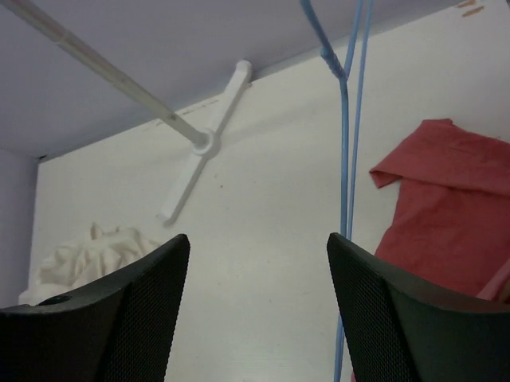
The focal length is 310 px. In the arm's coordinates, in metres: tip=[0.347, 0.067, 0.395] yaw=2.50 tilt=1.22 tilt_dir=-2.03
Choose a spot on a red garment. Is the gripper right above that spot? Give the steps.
Red garment: at (447, 236)
Spot straight below the gripper: (366, 274)
Gap right in the picture: about 0.115 m
Gap up in the picture: about 0.048 m
Picture right, in the arm's axes = (cos(yaw), sin(yaw)) = (cos(2.50), sin(2.50)) = (-0.801, 0.598)
Picture up, in the arm's axes = (-sin(yaw), cos(yaw)) = (-0.598, -0.801)
Move = gap right * picture right + gap up * picture up = 0.115 * (-0.801, 0.598) + 0.048 * (-0.598, -0.801) = (-0.121, 0.030) m
New position = tip + move = (0.347, 0.067) + (-0.121, 0.030) = (0.226, 0.097) m
Distance to move = sqrt((-0.121)^2 + 0.030^2) = 0.125 m
Lined up (within 0.02 m)? 0.125 >= 0.02, so no
